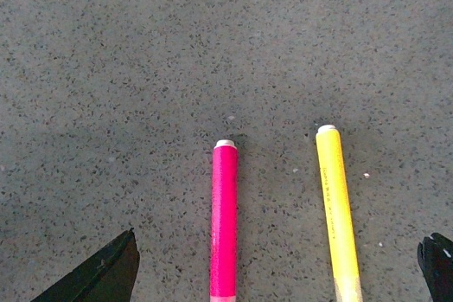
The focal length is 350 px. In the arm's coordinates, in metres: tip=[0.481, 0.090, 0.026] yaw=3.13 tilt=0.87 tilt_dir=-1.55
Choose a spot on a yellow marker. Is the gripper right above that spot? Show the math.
Yellow marker: at (328, 145)
Where the gripper would land: (262, 266)
Error right in the picture: about 0.042 m
Error up in the picture: about 0.073 m
Picture right, in the arm's axes = (cos(yaw), sin(yaw)) = (cos(3.13), sin(3.13)) = (-1.000, 0.012)
Picture up, in the arm's axes = (-sin(yaw), cos(yaw)) = (-0.012, -1.000)
Move = error right * picture right + error up * picture up = 0.042 * (-1.000, 0.012) + 0.073 * (-0.012, -1.000) = (-0.043, -0.072) m
Goal = tip + move = (0.481, 0.090) + (-0.043, -0.072) = (0.438, 0.018) m
Length of the move = sqrt((-0.043)^2 + (-0.072)^2) = 0.084 m
Lined up (within 0.02 m)? 0.084 >= 0.02, so no
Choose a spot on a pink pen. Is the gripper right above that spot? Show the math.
Pink pen: at (225, 152)
Where the gripper would land: (262, 266)
Error right in the picture: about -0.023 m
Error up in the picture: about 0.068 m
Picture right, in the arm's axes = (cos(yaw), sin(yaw)) = (cos(3.13), sin(3.13)) = (-1.000, 0.012)
Picture up, in the arm's axes = (-sin(yaw), cos(yaw)) = (-0.012, -1.000)
Move = error right * picture right + error up * picture up = -0.023 * (-1.000, 0.012) + 0.068 * (-0.012, -1.000) = (0.022, -0.068) m
Goal = tip + move = (0.481, 0.090) + (0.022, -0.068) = (0.503, 0.022) m
Length of the move = sqrt(0.022^2 + (-0.068)^2) = 0.071 m
Lined up (within 0.02 m)? 0.071 >= 0.02, so no
